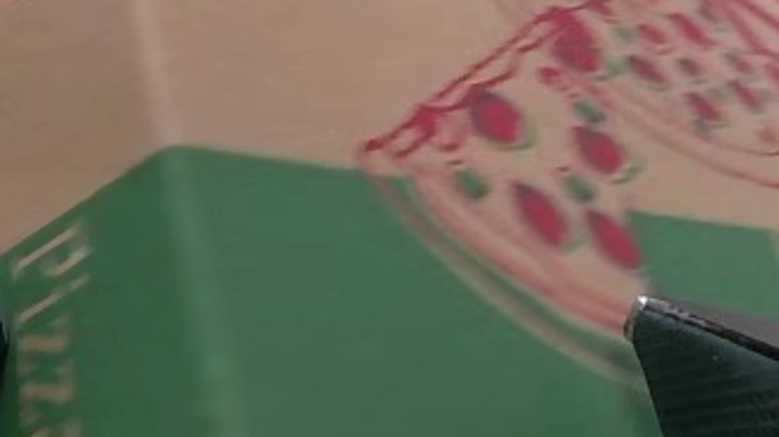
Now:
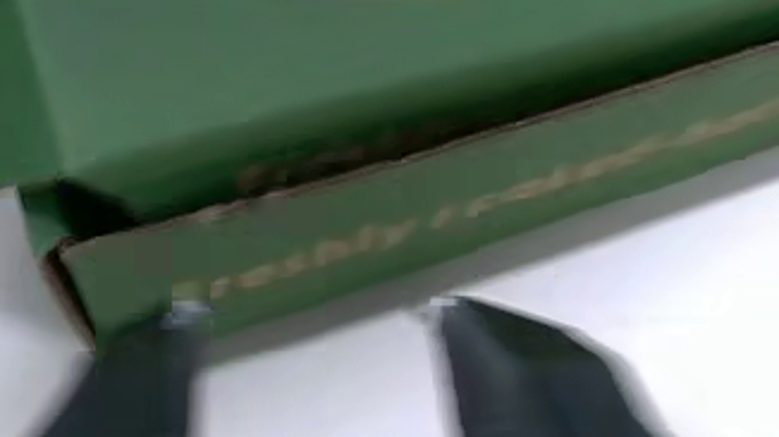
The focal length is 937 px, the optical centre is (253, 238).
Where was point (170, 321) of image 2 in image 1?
on the gripper
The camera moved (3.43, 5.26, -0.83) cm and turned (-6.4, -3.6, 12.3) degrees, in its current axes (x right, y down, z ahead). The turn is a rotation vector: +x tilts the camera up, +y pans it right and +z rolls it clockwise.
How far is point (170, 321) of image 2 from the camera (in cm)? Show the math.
Same point in image 1: it moves with the camera, so can't triangulate
Depth by eye ≈ 9.0 cm
